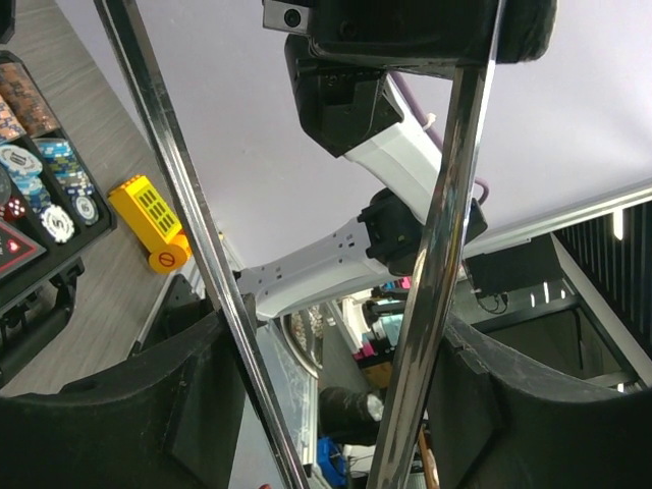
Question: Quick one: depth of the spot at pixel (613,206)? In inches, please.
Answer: 33.9

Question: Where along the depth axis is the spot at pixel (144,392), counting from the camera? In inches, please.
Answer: 2.6

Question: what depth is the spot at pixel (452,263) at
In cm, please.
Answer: 9.6

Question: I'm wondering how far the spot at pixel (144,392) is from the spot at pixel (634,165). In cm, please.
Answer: 100.6

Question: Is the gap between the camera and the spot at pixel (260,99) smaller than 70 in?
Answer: Yep.

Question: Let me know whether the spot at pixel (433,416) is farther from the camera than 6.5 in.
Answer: Nope.

